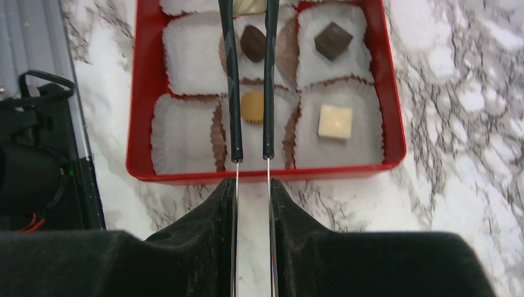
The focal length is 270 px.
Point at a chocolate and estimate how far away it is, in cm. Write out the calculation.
Location: (333, 39)
Edges: (322, 31), (343, 51)
Span in the image = sqrt((343 - 322)^2 + (51 - 31)^2) = 29 px
True span ≈ 2.7 cm
Distance = focal length * true span / span in the image = 270 * 2.7 / 29 = 25.1 cm
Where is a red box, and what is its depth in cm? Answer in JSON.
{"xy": [149, 86], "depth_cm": 23.5}
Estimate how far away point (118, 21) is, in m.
0.293
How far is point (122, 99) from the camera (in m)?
0.274
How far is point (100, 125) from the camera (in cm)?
27.1
